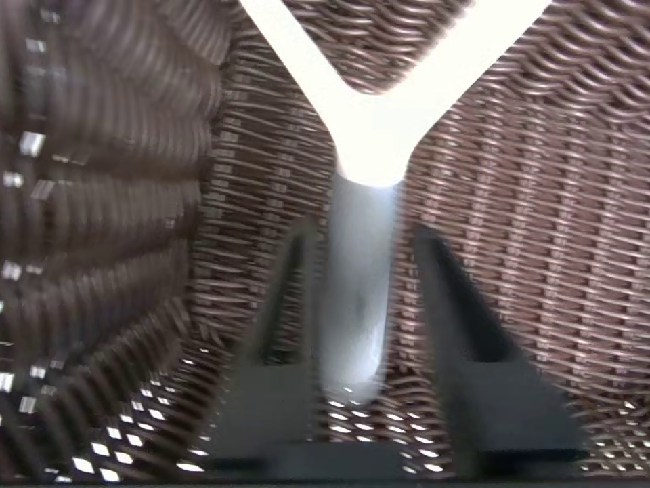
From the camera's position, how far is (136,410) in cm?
12.5

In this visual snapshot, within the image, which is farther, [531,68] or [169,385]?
[531,68]

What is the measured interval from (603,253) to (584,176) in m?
0.037

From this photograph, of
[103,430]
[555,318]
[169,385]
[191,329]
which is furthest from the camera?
[555,318]

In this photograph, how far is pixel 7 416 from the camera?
0.085 m

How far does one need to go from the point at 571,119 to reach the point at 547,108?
0.51 inches

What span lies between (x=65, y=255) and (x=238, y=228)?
77 millimetres

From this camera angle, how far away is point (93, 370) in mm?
114

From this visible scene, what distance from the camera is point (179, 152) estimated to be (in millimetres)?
147

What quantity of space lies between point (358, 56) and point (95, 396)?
150mm

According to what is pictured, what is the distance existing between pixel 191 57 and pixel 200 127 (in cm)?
2.5

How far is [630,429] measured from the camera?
19.3 cm

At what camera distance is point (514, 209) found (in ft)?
0.637

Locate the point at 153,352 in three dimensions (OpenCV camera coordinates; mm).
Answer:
(-57, 36, 144)

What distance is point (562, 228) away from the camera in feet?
0.652

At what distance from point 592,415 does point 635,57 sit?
15.2 cm

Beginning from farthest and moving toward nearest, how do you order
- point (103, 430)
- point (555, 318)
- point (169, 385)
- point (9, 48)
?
point (555, 318) → point (169, 385) → point (103, 430) → point (9, 48)

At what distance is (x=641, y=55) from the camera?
0.157 meters

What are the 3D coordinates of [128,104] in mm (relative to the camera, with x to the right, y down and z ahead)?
(-51, -36, 113)

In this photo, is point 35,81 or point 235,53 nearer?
point 35,81

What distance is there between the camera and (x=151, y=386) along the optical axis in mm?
136

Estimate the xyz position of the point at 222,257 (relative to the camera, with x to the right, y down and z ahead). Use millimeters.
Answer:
(-40, 5, 171)

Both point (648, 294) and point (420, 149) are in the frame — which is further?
point (648, 294)
